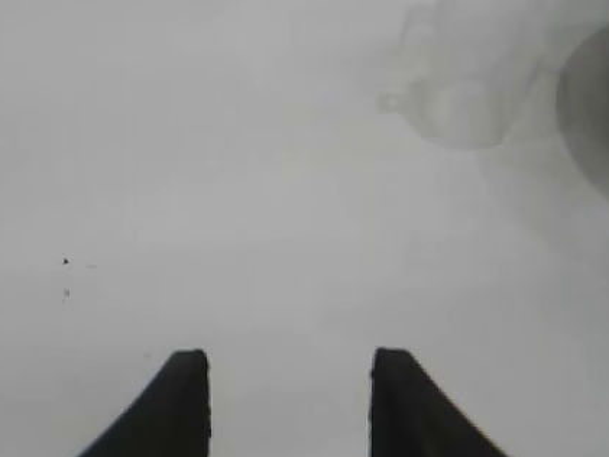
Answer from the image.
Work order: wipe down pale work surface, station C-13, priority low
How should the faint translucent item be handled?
Approach it slowly and grip it gently, since its edges are hard to see against the pale surface.

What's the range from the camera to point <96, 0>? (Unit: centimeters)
52.1

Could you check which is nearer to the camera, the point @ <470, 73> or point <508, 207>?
point <508, 207>

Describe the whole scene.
A mostly bare, pale grey-white surface fills the view, with two dark gripper fingers at the bottom. A faint, translucent shape is near the top right, next to a rounded grey shape cut off by the right edge. A few tiny dark specks are on the left.

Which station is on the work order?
C-13

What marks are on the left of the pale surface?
A few small dark specks

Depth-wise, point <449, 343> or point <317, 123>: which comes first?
point <449, 343>

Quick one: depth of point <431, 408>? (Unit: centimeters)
9.9

